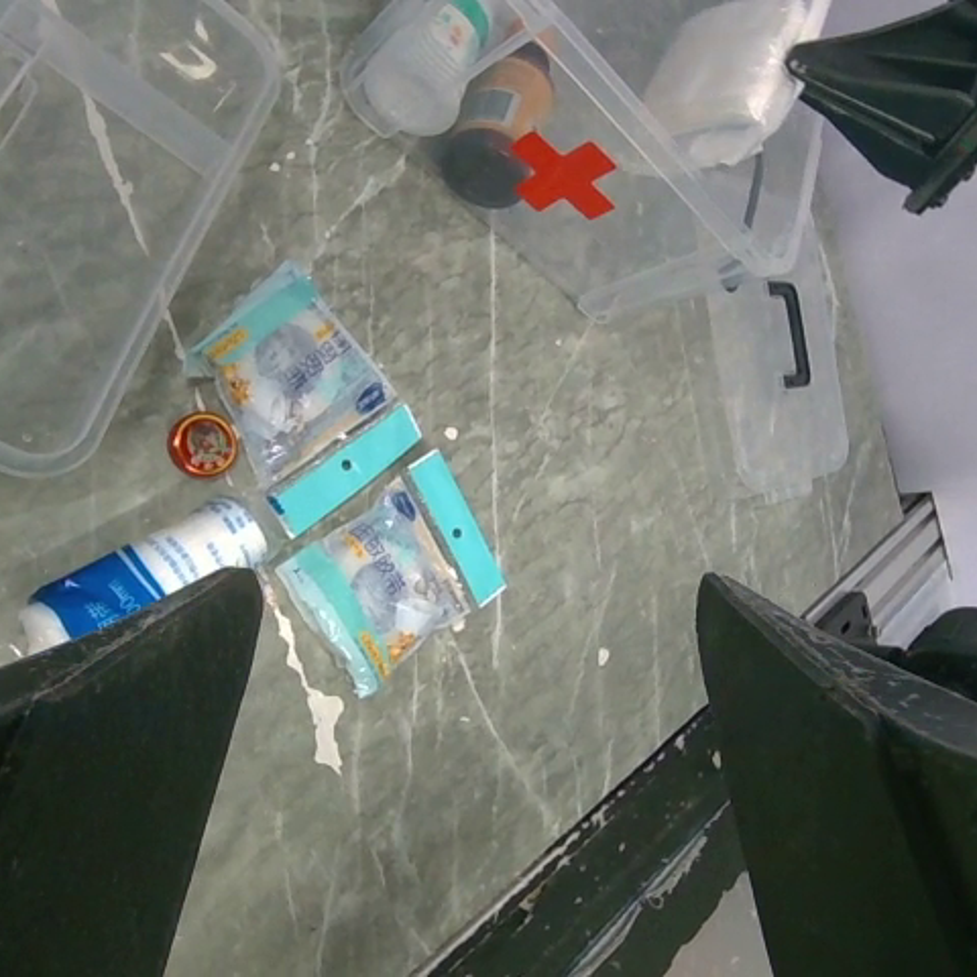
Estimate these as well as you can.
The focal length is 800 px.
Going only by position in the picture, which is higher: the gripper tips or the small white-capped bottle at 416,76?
the small white-capped bottle at 416,76
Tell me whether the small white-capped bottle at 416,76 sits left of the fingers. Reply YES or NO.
YES
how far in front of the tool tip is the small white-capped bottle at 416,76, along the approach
29.2cm
